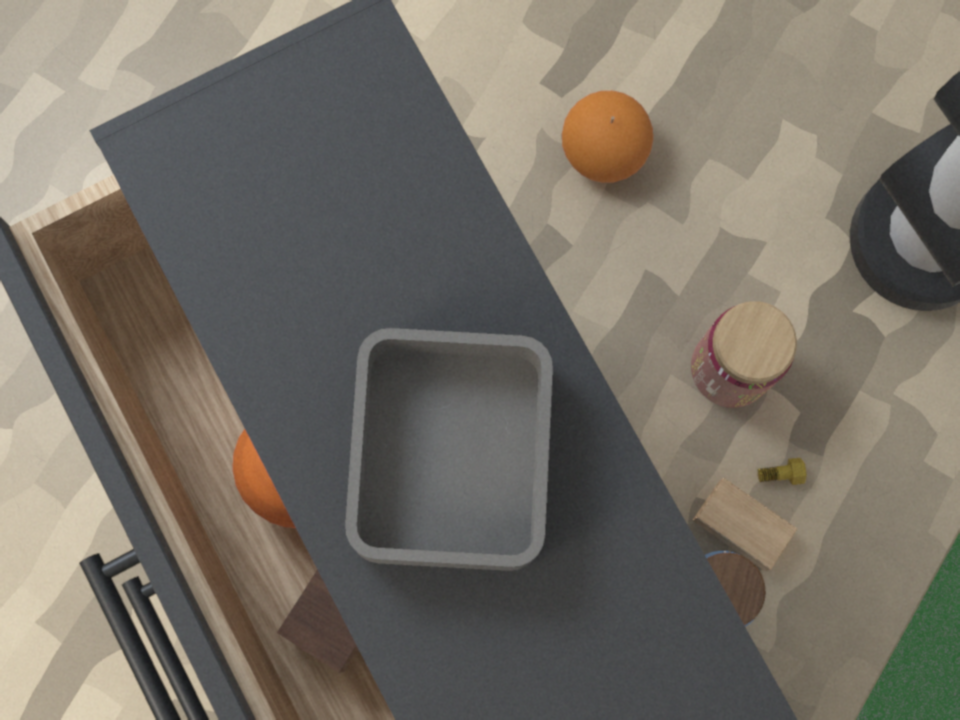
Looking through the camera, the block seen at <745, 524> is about 120.8 centimeters away.
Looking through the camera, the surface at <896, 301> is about 125.8 centimeters away.
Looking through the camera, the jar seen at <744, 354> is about 114.5 centimeters away.
